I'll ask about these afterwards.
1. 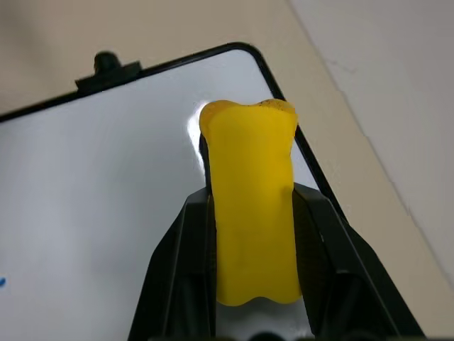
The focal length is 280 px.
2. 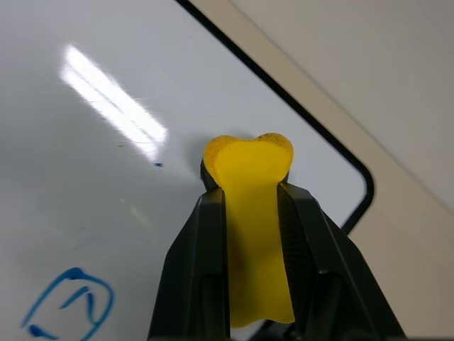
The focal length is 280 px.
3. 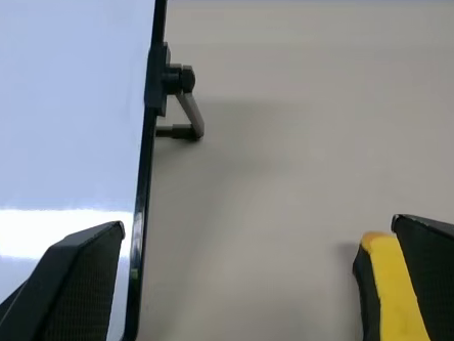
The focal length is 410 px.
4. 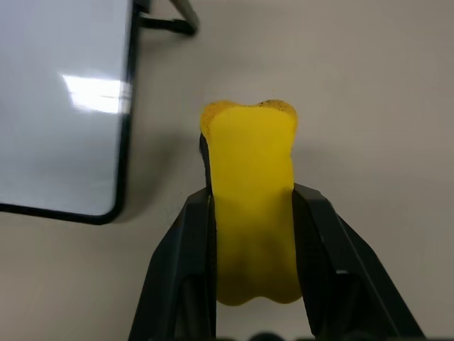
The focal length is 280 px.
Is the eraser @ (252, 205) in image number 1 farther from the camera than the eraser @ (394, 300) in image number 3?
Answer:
no
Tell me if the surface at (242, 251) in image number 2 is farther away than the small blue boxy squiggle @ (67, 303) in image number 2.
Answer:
no
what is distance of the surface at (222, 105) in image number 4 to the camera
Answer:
9.6 centimeters
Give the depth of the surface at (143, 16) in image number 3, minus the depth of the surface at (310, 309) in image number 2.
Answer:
14.5 centimeters
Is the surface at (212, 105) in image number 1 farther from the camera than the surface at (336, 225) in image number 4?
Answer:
yes
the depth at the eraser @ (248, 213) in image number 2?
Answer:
10.0 centimeters
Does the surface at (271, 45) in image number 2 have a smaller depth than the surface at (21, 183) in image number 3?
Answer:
yes
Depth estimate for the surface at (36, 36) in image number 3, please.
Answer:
20.8 centimeters
